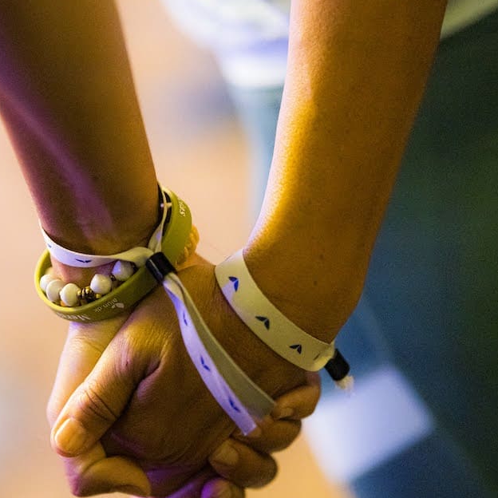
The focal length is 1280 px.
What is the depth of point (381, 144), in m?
0.49
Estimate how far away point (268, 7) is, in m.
0.56
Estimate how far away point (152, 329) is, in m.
0.52
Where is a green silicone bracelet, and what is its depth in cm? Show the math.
Pixel: (136, 279)
Endpoints: (61, 318), (190, 226)
Apparent size = sqrt((190 - 61)^2 + (318 - 226)^2) = 158 px
True size: about 6.6 cm
Distance = focal length * true size / apparent size = 1280 * 6.6 / 158 = 53.5 cm
